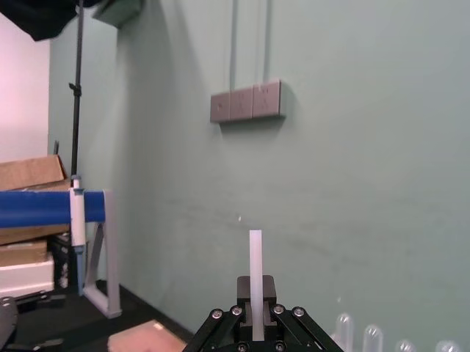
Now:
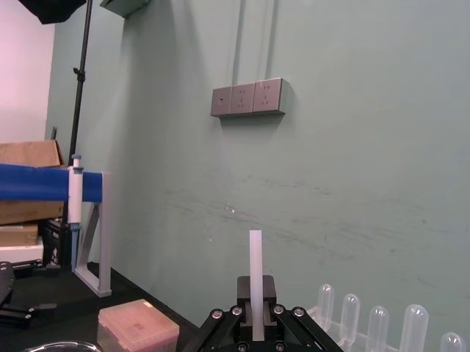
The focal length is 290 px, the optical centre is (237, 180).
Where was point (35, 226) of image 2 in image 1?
[44, 243]
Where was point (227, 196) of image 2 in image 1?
[232, 204]
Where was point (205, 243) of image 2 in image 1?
[214, 252]
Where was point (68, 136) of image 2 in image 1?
[69, 152]
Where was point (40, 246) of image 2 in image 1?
[50, 261]
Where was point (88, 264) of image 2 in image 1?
[97, 282]
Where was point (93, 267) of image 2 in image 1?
[102, 285]
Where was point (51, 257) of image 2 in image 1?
[61, 273]
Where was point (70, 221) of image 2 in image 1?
[74, 243]
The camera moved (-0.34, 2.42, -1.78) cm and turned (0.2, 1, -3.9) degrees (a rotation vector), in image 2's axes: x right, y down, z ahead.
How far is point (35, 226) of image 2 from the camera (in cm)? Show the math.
Match in image 1: (44, 243)
Lens distortion: small
Without the rotation = (44, 243) rotated by (-0.2, -1, 3.9) degrees = (33, 231)
Disparity in y = 231 - 226 = 5 px, too small to triangulate
Depth ≈ 161.5 cm
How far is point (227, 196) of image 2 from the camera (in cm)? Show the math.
Match in image 1: (232, 204)
Lens distortion: small
Without the rotation = (232, 204) rotated by (-0.2, -1, 3.9) degrees = (225, 204)
Disparity in y = 204 - 196 = 8 px, too small to triangulate
Depth ≈ 90.9 cm
